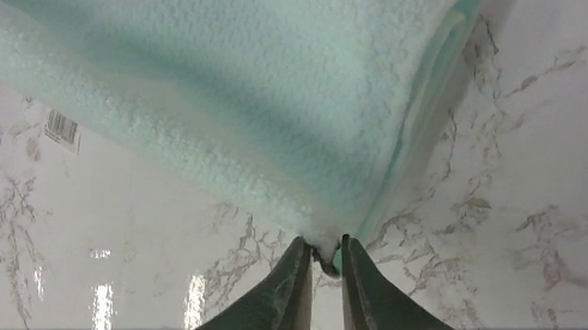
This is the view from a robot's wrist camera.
Measured sideways from the fingers, the position of the small barcode tag seen at (61, 128) is 14 centimetres left.
Measured along the approach axis, the fingertips are short of the towel seen at (266, 43) by 7 centimetres.
Taken left-right from the claw, the towel seen at (266, 43) is located 2 centimetres left.
